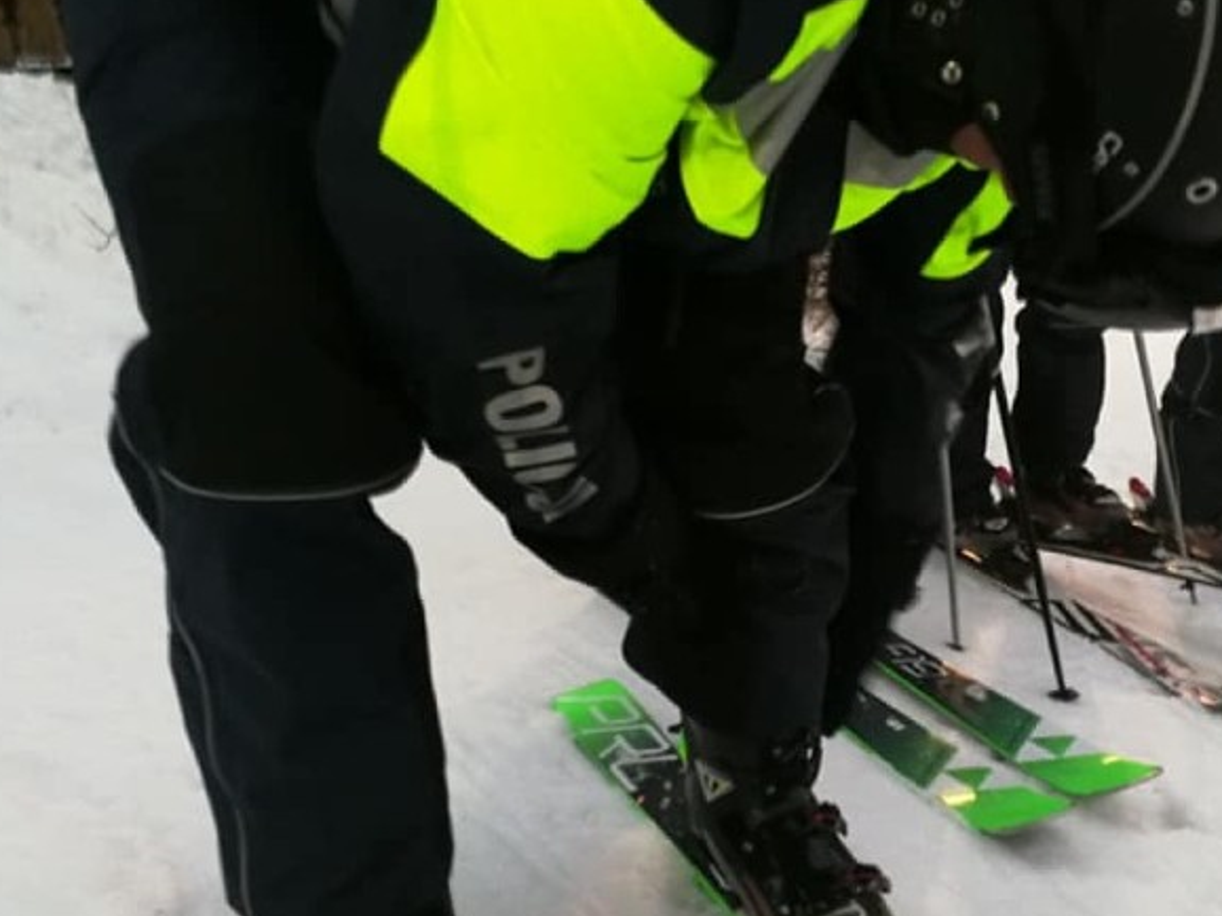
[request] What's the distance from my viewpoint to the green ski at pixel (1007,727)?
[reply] Around 8.3 ft
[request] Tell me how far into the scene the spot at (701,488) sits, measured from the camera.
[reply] Around 6.3 ft
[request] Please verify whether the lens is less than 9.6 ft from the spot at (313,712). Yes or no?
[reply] Yes
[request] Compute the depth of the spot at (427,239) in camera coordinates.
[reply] Around 5.2 ft
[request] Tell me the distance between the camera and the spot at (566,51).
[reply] Around 5.0 ft
